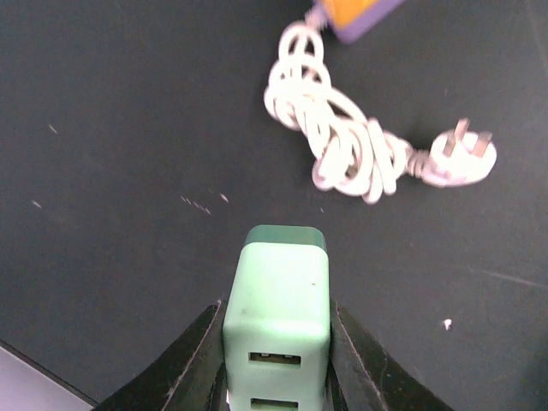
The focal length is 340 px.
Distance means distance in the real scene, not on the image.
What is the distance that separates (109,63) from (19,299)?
0.964 feet

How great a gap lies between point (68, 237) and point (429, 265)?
349 mm

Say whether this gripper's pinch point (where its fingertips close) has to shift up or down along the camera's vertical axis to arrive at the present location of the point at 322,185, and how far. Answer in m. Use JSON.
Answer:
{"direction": "up", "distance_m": 0.048}

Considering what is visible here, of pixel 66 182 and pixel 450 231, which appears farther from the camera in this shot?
pixel 66 182

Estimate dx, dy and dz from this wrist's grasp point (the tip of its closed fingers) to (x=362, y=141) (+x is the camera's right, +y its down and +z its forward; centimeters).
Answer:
(5.5, -7.5, 11.6)

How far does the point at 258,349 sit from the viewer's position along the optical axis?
81mm

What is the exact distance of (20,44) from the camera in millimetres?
339

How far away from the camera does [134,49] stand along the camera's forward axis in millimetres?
298

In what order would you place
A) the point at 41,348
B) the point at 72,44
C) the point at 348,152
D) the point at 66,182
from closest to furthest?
the point at 348,152
the point at 72,44
the point at 66,182
the point at 41,348

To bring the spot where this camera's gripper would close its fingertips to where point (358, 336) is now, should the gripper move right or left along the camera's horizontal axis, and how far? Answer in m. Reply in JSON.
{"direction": "right", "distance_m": 0.018}

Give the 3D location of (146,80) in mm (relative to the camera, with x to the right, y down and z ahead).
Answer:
(-114, -114, 298)

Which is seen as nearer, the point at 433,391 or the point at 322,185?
the point at 322,185

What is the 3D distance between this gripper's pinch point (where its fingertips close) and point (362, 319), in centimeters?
19.1

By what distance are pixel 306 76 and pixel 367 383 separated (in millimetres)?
220

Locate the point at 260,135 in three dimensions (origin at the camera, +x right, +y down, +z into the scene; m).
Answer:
(-0.011, -0.058, 0.272)

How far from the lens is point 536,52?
0.209m

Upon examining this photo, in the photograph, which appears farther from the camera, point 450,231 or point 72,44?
point 72,44

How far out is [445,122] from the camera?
0.230 metres

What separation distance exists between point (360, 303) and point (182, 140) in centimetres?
20.2

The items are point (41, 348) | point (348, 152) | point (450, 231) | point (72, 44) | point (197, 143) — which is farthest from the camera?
point (41, 348)

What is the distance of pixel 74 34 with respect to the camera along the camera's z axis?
0.317 m

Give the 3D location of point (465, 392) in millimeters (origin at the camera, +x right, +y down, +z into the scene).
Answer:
(142, 138, 248)

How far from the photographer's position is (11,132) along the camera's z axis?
1.177 feet

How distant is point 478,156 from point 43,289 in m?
0.437

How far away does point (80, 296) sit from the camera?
1.175 ft

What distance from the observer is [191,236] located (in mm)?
305

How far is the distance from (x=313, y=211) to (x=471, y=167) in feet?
0.381
